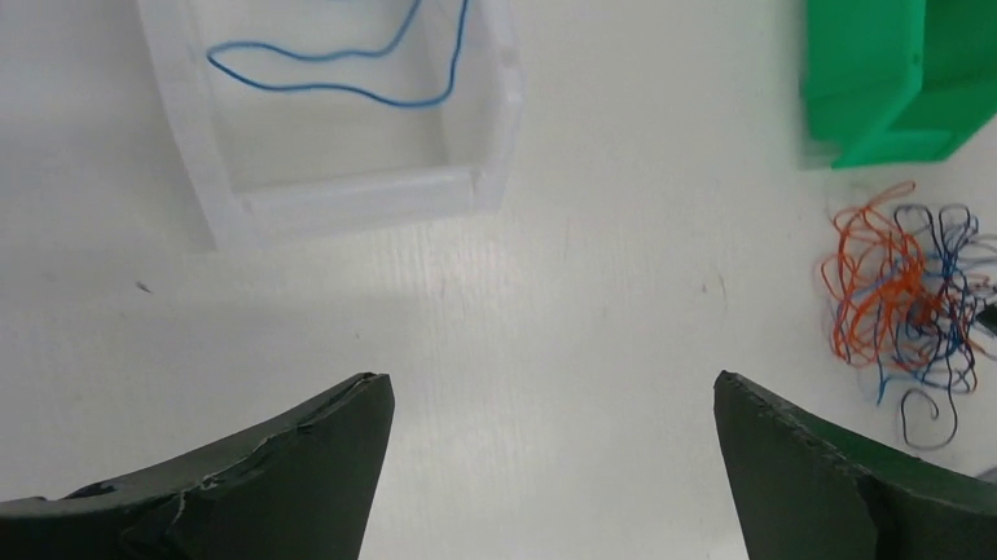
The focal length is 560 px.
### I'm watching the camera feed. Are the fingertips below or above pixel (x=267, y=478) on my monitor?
above

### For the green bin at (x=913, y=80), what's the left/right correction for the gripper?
right: 210 mm

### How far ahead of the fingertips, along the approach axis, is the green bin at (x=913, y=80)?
232 mm

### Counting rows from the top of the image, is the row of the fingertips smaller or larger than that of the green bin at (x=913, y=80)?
larger

